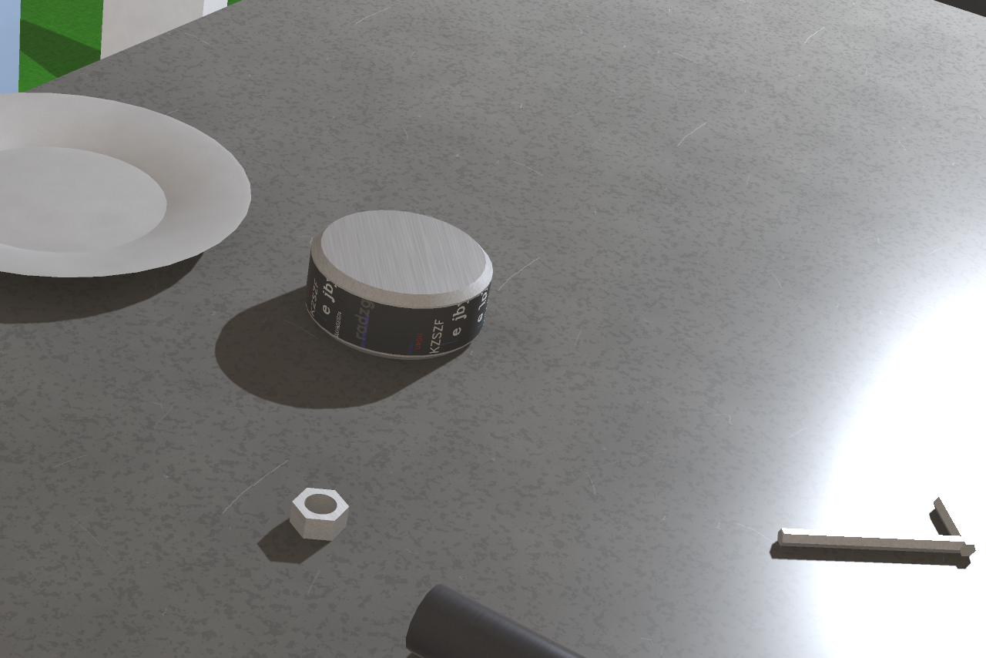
Quick check: how far is the hex key near <888, 540> from the can near <397, 284>?
A) 24.0 cm
B) 44.6 cm
-> A
Please tell me the depth of the can near <397, 284> as seen from the camera.
A) 42.4 cm
B) 143.1 cm
C) 263.1 cm
D) 77.9 cm
-> D
How far is the spot at <427, 295> located from the nut near <319, 514>?
A) 14.1 cm
B) 27.0 cm
-> A
the depth at the hex key near <888, 540>?
A) 34.8 cm
B) 16.6 cm
C) 72.6 cm
-> C
Which is the more faraway one, the nut near <319, 514> or the spot at <427, 295>?
A) the nut near <319, 514>
B) the spot at <427, 295>
-> B
At what distance from the camera does the spot at <266, 636> appear?
A) 28.6 cm
B) 13.1 cm
C) 62.3 cm
D) 6.0 cm
-> C
Tell me the distance between the camera and the spot at <430, 233>.
A) 134.1 cm
B) 218.2 cm
C) 82.5 cm
D) 354.9 cm
-> C
How much more distant than the spot at <541, 447> is the spot at <778, 329>?
A) 12.1 cm
B) 5.7 cm
C) 25.8 cm
D) 2.7 cm
-> A
